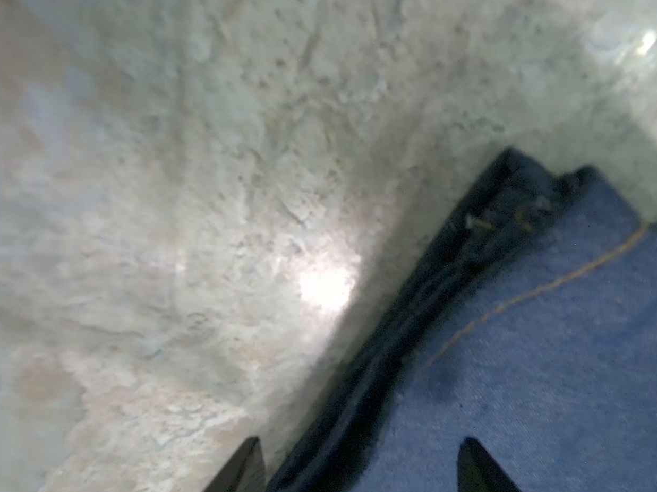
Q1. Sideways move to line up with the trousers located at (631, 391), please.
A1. Just about 8.5 cm right.

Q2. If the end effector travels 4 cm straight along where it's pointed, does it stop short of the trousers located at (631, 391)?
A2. No.

